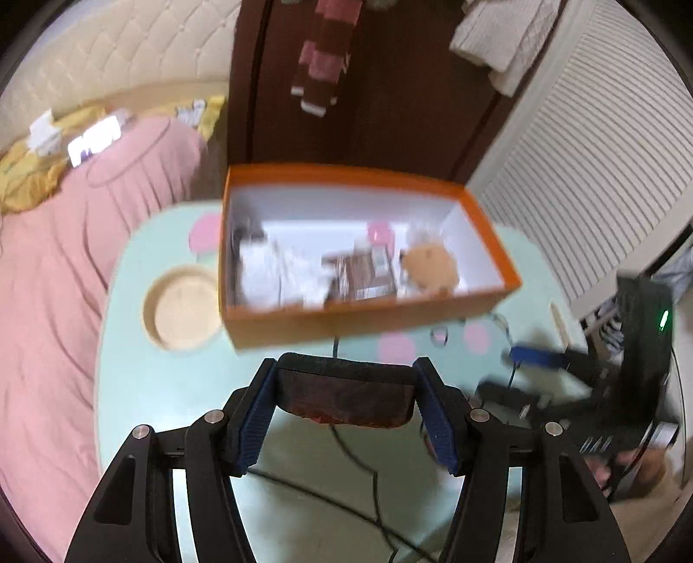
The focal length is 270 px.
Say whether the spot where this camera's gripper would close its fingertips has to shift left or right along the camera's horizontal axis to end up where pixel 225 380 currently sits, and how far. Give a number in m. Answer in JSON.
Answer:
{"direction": "left", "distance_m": 0.085}

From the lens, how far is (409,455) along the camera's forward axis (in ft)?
0.56

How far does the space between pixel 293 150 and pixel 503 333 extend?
2.342ft

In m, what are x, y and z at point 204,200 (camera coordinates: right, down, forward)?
(-0.340, -0.224, 0.548)

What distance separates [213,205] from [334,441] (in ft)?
0.83

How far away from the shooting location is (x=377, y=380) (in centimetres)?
9.7

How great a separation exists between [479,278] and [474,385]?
0.11 m

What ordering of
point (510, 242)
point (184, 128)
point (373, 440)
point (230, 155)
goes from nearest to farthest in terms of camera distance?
point (373, 440), point (510, 242), point (184, 128), point (230, 155)

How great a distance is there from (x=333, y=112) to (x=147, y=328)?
0.68 m

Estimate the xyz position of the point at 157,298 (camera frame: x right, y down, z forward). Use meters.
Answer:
(-0.165, 0.004, 0.192)

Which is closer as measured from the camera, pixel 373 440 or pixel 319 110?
pixel 373 440

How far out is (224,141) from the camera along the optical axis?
608 mm

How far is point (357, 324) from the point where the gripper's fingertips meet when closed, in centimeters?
5.4

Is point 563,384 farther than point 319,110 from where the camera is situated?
No

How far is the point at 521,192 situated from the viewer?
613 mm

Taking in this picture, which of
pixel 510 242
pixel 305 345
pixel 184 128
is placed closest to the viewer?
pixel 305 345

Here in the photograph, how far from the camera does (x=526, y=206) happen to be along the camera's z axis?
0.60 metres

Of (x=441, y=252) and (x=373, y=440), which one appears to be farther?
(x=441, y=252)

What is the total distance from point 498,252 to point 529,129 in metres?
0.66

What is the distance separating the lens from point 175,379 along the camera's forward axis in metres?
0.16

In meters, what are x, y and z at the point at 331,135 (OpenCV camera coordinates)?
(-0.039, -0.445, 0.656)

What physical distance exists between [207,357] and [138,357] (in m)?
0.06

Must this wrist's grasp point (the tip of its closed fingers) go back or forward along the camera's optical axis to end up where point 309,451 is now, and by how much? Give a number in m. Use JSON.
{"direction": "forward", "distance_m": 0.027}

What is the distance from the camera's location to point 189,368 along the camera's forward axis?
0.541 feet

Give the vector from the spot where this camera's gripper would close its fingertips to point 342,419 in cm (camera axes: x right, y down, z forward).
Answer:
(-0.1, 1.6, -3.0)

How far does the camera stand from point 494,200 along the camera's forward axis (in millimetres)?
721

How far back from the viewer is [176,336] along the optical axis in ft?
0.58
